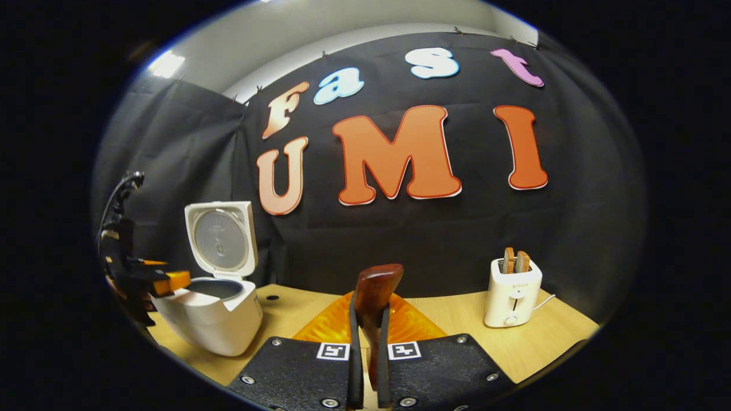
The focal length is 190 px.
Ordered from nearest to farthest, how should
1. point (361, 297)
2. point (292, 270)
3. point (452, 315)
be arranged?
point (361, 297) < point (452, 315) < point (292, 270)

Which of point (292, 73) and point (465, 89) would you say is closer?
point (465, 89)

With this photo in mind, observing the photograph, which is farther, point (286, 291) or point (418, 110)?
point (286, 291)

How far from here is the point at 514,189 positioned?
41.6 centimetres

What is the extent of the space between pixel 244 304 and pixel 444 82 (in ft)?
2.98

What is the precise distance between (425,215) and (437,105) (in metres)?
0.39

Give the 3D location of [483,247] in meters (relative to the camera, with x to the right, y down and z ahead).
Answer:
(0.343, 0.137, 0.461)

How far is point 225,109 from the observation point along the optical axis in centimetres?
91.8

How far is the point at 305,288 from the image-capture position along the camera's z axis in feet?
2.29

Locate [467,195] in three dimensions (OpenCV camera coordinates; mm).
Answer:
(280, -33, 466)

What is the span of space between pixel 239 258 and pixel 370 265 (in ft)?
1.31

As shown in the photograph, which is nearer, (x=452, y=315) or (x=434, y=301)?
(x=452, y=315)

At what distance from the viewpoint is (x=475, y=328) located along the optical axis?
308 mm

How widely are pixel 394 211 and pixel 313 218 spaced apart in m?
0.28

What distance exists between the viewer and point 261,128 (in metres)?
0.77

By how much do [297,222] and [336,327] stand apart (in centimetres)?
62.3

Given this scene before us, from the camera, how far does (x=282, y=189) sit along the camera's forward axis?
26.80 inches

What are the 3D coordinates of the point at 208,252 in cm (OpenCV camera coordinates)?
(-48.3, 16.2, 41.2)

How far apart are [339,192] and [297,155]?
0.24 metres

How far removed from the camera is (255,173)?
75.1 centimetres

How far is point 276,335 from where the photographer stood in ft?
1.16

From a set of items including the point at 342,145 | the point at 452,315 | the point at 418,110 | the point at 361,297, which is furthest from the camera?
the point at 342,145

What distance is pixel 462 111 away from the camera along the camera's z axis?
1.471ft
